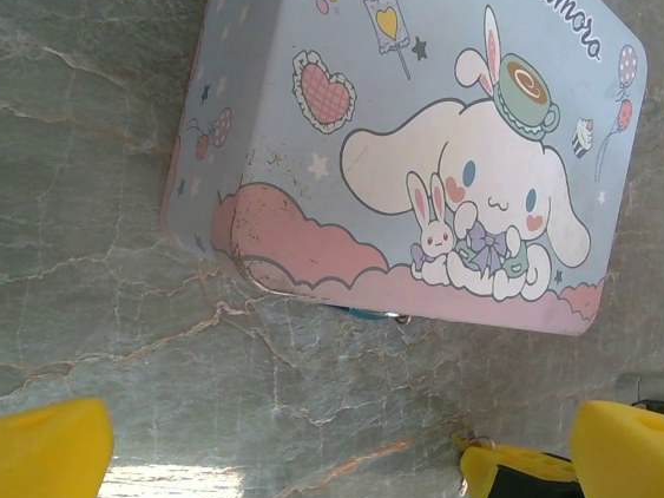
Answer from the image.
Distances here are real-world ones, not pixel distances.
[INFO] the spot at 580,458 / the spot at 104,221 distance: 150 mm
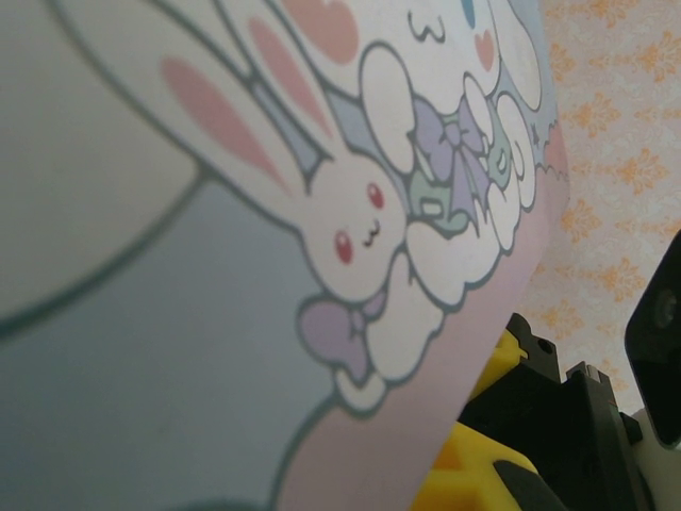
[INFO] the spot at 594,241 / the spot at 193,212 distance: 643 mm
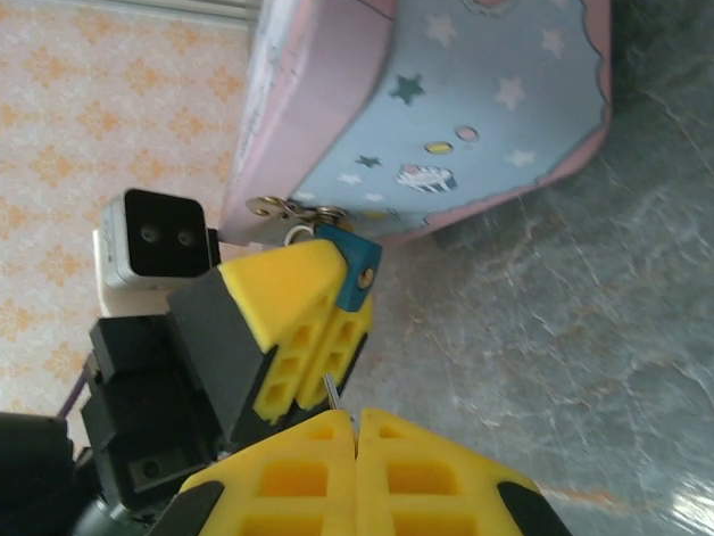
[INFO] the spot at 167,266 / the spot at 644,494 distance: 196 mm
